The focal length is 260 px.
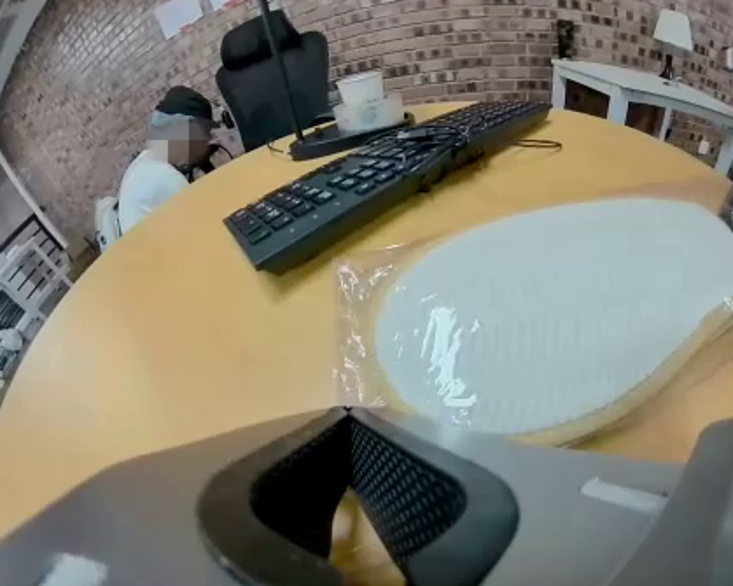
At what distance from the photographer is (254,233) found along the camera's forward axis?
191 mm

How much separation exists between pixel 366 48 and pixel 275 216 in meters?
1.44

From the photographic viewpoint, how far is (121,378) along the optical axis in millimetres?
157

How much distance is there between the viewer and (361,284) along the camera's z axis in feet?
0.56

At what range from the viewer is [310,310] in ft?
0.54

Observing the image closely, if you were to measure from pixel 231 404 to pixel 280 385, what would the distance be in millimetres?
32

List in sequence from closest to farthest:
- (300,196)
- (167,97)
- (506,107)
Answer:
1. (300,196)
2. (506,107)
3. (167,97)

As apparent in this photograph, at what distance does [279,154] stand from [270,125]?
0.80 meters

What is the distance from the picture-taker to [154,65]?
1.05 m

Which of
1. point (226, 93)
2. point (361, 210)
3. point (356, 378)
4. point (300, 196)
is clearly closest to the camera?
point (356, 378)

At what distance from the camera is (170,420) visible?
0.13 meters

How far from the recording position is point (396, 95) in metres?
0.37

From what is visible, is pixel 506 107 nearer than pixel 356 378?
No

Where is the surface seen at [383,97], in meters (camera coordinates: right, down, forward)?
(0.033, -0.315, 0.364)

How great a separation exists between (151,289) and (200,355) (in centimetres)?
14.3

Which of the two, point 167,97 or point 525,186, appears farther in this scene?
point 167,97

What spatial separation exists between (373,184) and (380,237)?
4.2cm

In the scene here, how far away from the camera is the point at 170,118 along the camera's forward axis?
2.179ft

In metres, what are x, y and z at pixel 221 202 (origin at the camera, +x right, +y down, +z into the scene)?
(-0.213, -0.134, 0.342)

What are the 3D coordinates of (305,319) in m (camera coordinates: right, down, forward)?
(-0.038, 0.017, 0.162)

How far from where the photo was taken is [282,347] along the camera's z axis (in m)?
0.15

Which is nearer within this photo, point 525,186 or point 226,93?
point 525,186

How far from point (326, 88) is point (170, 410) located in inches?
47.54
